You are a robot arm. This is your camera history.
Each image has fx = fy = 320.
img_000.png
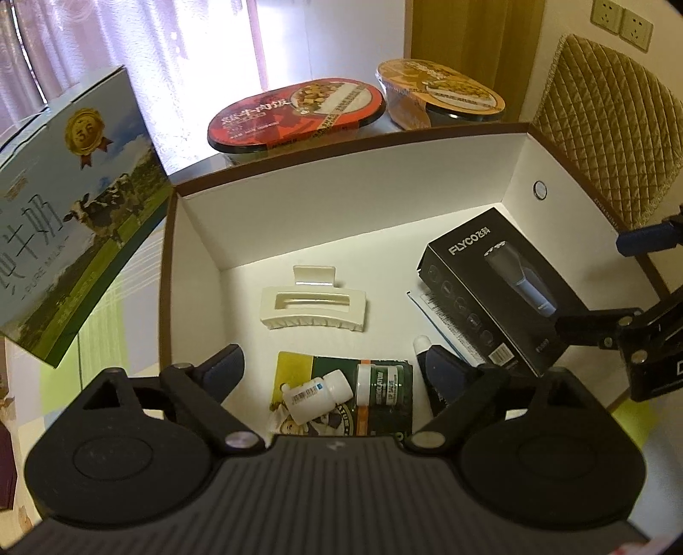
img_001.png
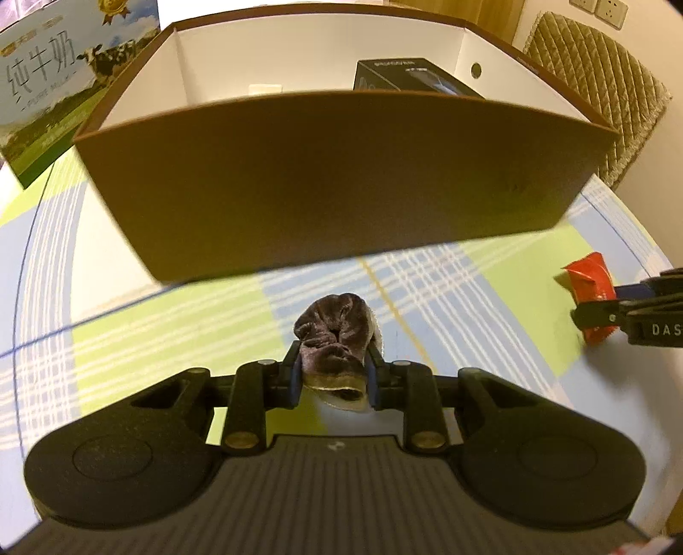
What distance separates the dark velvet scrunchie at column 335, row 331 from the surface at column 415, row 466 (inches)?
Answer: 3.6 inches
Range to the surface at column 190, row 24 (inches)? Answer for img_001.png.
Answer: 8.8 inches
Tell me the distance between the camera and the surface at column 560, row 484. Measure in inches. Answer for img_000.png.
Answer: 1.5 inches
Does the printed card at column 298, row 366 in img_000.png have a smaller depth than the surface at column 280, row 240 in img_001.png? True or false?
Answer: false
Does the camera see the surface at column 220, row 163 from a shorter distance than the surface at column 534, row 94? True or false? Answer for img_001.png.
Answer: true
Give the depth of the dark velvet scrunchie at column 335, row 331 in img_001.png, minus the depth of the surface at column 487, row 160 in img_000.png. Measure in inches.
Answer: -5.5 inches
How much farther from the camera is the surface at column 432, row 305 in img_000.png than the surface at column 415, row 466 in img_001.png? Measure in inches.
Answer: 8.8 inches
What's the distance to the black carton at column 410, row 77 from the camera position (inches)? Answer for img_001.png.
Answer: 8.8 inches
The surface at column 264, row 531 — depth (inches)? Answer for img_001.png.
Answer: 1.4 inches
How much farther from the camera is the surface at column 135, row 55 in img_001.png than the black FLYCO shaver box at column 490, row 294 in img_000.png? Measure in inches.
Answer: 3.5 inches
